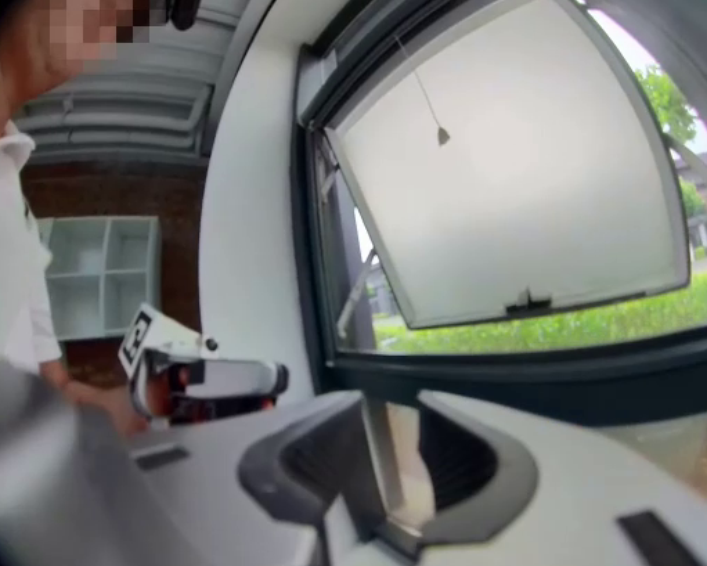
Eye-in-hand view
- Please compare pixel (460, 111) and pixel (415, 157) and say which is nearer to the camera.
- Pretty sure it's pixel (460, 111).
- how far away is pixel (382, 283) from the camera in this shot
- Close to 0.754m.
- Looking at this photo, what's the depth of pixel (500, 151)?
- Looks like 0.367m.
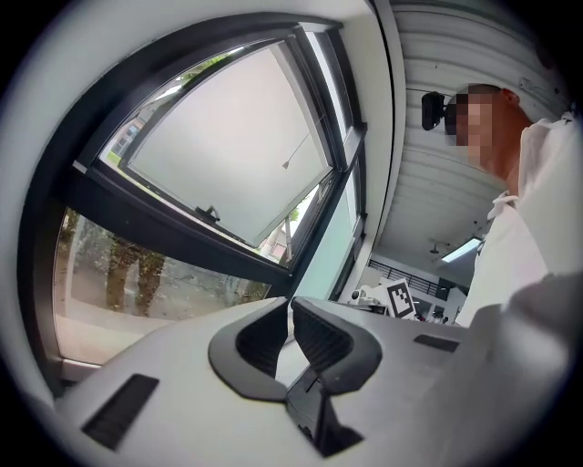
- Please compare pixel (355, 275) and pixel (196, 157) and say which is nearer to the camera.
- Pretty sure it's pixel (196, 157).
- how far away is pixel (211, 150) from the camera in this shot
- Close to 0.469m.
- Looking at this photo, what's the depth of pixel (413, 225)?
- Looks like 2.300m.
